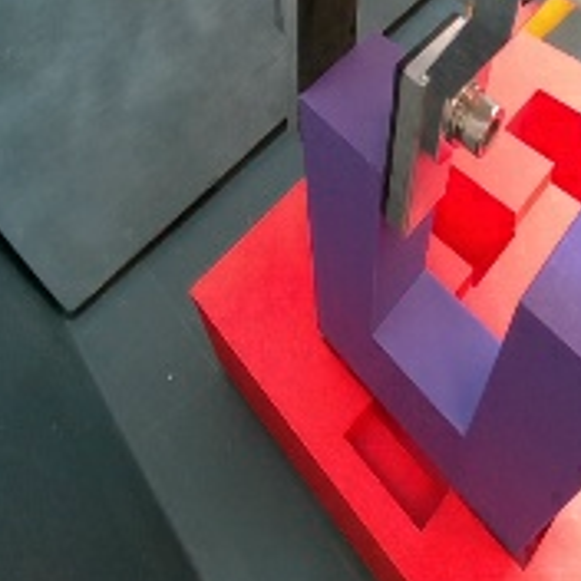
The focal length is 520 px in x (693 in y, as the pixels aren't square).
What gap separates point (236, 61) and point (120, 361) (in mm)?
169

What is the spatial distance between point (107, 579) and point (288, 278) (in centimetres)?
11.7

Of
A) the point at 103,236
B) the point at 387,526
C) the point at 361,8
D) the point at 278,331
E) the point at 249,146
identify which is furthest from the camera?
the point at 361,8

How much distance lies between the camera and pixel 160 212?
0.344 meters

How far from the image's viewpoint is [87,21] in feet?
1.060

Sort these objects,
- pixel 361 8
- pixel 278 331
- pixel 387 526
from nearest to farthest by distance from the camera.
pixel 387 526 → pixel 278 331 → pixel 361 8

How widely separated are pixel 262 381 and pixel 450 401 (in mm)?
82

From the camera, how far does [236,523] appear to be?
254 mm

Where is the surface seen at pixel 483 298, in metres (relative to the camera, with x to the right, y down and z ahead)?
(0.090, 0.003, 0.234)

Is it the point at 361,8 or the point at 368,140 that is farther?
the point at 361,8

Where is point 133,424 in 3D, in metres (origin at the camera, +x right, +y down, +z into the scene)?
(-0.084, 0.054, 0.290)

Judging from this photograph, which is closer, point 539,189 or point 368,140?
point 368,140

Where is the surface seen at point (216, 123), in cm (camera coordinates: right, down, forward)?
(-5.0, -8.6, 35.5)

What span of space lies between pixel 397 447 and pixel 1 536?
0.522 ft

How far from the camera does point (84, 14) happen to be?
12.69 inches

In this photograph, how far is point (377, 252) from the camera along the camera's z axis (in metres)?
0.160

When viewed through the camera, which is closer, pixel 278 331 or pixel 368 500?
pixel 368 500

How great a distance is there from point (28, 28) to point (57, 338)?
13.9cm

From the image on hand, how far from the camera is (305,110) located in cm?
14.9

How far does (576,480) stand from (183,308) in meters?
0.236

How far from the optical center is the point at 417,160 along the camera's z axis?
0.122 meters

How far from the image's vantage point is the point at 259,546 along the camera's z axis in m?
0.247

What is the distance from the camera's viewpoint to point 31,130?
12.39 inches
